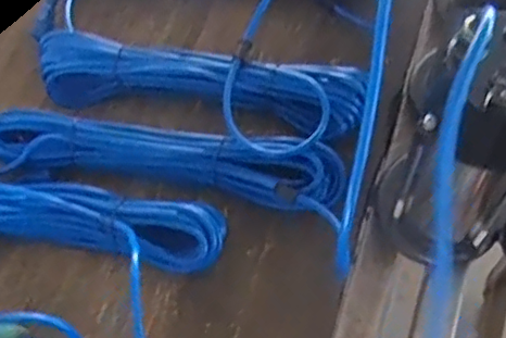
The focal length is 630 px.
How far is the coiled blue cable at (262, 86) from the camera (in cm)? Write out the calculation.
Edge pixels: (41, 65), (363, 107)
Real size ≈ 34.0 cm
Apparent size = √((363 − 41)² + (107 − 65)²) = 325 px
Depth = focal length × real size / apparent size = 630 × 34.0 / 325 = 65.9 cm
